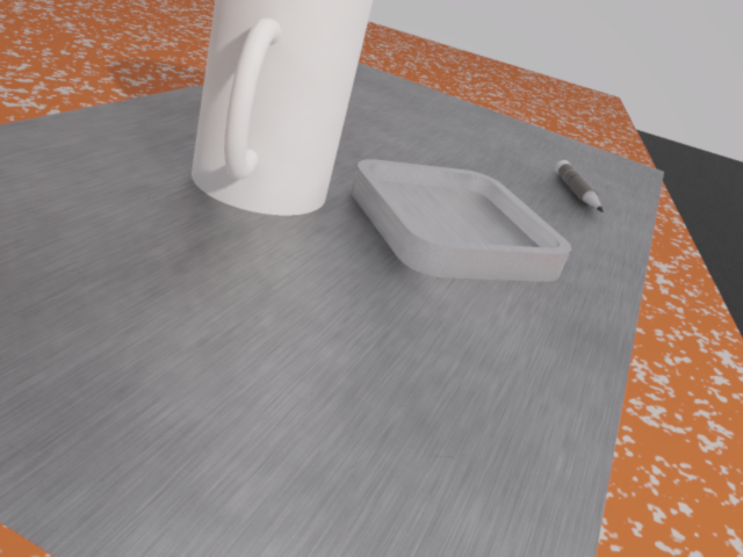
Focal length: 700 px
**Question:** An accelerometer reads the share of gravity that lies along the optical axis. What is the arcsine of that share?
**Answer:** 28 degrees

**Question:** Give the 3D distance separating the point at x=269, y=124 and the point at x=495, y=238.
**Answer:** 141 millimetres

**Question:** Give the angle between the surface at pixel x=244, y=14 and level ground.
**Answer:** 90 degrees

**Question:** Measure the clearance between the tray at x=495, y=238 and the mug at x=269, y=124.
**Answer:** 18 millimetres

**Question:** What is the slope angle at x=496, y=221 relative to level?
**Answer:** 0 degrees

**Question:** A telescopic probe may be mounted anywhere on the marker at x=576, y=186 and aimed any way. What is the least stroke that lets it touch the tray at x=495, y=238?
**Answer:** 86 millimetres

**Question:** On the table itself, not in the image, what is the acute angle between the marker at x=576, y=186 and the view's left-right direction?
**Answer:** 84 degrees

